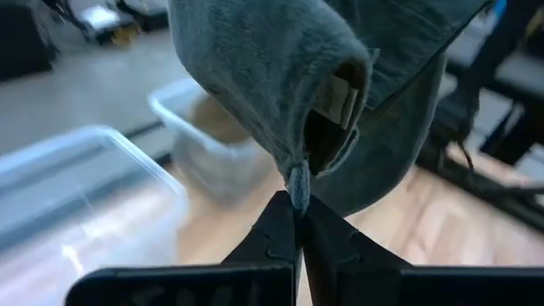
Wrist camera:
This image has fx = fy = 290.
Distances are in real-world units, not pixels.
<question>How far from point (x=484, y=62) is point (x=267, y=230)?</question>
<answer>59.6 cm</answer>
<question>From where this photo was taken, how far away is point (x=363, y=15)?</question>
<answer>13.3 cm</answer>
<question>Of point (x=272, y=19) and point (x=110, y=139), which lies nearer to the camera?</question>
<answer>point (x=272, y=19)</answer>
<question>Camera distance of point (x=267, y=230)?</question>
<answer>7.4 cm</answer>
